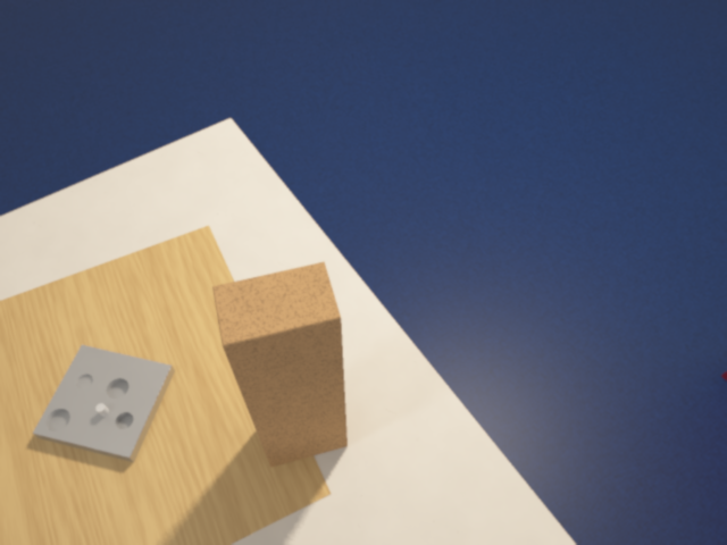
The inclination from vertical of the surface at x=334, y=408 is 0 degrees.
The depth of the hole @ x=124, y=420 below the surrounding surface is 0.4 inches.
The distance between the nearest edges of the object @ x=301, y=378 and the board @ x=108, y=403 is 4.2 inches.
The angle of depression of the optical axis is 56 degrees.
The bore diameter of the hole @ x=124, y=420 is 0.7 inches.
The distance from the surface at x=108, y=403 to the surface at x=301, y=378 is 10.5 inches.
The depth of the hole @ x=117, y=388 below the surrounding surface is 0.4 inches.
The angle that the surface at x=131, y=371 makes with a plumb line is 90 degrees.
